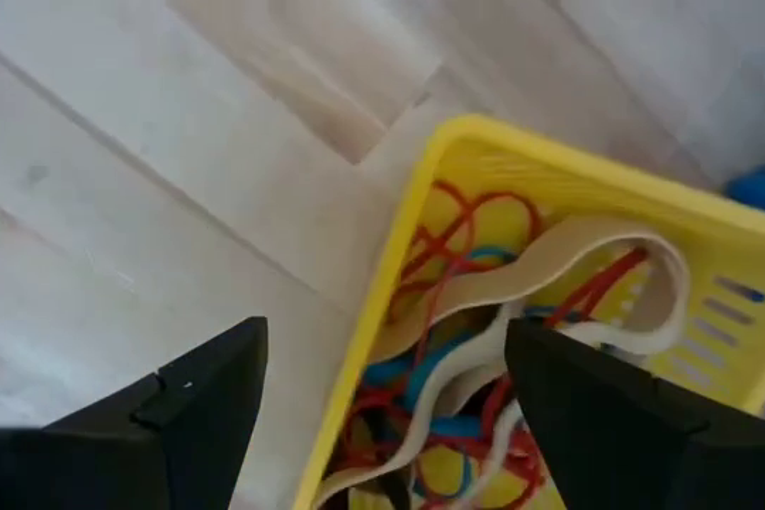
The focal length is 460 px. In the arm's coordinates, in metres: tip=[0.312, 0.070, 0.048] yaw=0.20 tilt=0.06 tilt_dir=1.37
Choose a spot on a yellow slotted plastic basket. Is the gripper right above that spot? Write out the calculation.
Yellow slotted plastic basket: at (730, 360)
Going straight down, the gripper lands at: (370, 258)
Offset right in the picture ≈ 0.101 m
Offset up in the picture ≈ -0.017 m
Picture right, in the arm's axes = (cos(yaw), sin(yaw)) = (cos(0.20), sin(0.20)) = (0.980, 0.199)
Picture up, in the arm's axes = (-sin(yaw), cos(yaw)) = (-0.199, 0.980)
Move = offset right * picture right + offset up * picture up = 0.101 * (0.980, 0.199) + (-0.017) * (-0.199, 0.980) = (0.102, 0.003) m
Target = tip + move = (0.312, 0.070) + (0.102, 0.003) = (0.414, 0.073) m
Length of the move = sqrt(0.102^2 + 0.003^2) = 0.102 m
Lined up (within 0.02 m)? 0.102 >= 0.02, so no
